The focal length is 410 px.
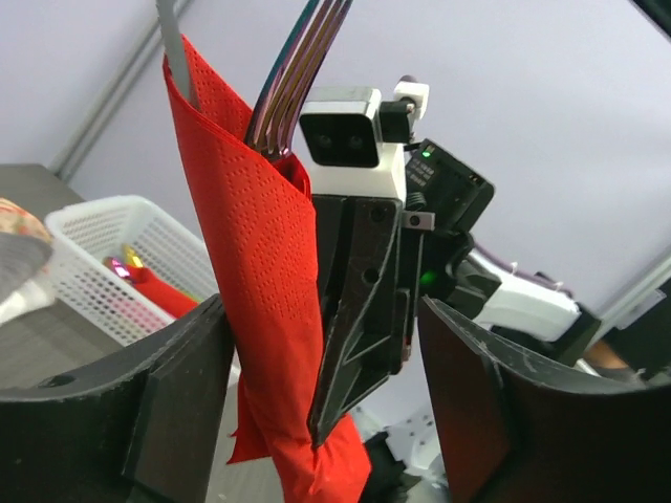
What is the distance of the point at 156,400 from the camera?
79 millimetres

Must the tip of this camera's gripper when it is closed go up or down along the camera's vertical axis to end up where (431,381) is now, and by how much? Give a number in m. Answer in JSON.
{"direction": "down", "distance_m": 0.021}

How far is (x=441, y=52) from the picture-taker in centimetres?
73.9

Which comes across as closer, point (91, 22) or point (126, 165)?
point (91, 22)

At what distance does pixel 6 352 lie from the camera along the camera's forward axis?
1.476 ft

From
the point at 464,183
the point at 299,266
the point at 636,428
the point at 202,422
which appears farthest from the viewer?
the point at 464,183

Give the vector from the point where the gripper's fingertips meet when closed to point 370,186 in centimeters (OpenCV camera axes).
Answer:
(2.2, -5.5, 7.3)

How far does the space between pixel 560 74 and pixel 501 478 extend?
0.83 meters

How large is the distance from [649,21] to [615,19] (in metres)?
0.06

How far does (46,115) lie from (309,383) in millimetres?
803

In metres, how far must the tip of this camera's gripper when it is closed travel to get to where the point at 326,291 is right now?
0.06

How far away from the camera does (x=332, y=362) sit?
18.2 cm

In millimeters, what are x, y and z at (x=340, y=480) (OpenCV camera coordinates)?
(2, 99, 179)

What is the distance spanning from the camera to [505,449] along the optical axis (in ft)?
0.24

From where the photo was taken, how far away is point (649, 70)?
71.6cm

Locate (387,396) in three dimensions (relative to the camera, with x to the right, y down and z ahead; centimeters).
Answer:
(11.4, 31.9, 91.9)

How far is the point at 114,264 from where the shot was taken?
2.087 ft

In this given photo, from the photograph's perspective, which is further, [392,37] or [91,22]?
[392,37]

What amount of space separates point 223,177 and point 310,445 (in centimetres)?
11.4

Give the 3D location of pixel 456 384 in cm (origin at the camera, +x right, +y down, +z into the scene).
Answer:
(3.0, 3.2, 10.2)

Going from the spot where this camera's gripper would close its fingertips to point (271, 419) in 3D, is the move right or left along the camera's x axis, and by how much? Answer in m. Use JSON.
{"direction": "left", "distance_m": 0.020}

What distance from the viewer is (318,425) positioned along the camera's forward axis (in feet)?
0.55

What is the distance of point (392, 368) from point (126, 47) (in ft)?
2.65

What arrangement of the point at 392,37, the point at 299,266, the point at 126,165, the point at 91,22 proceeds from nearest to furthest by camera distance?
the point at 299,266, the point at 91,22, the point at 392,37, the point at 126,165

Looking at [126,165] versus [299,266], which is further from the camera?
[126,165]

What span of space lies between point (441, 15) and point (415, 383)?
0.73 metres

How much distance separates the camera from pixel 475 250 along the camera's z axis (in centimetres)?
39.1
